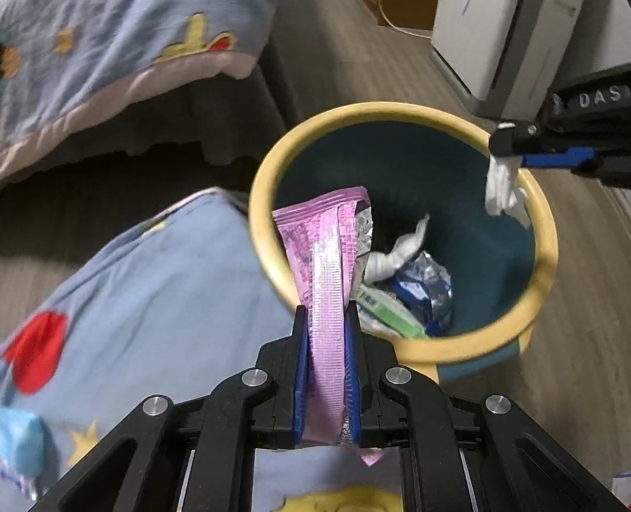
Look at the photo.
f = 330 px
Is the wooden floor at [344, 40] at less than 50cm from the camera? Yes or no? no
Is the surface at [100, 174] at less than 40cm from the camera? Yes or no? no
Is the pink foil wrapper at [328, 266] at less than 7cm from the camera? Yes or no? no
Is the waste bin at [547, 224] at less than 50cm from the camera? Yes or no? yes
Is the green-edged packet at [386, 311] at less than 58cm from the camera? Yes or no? yes
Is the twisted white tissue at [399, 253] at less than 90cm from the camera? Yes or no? yes
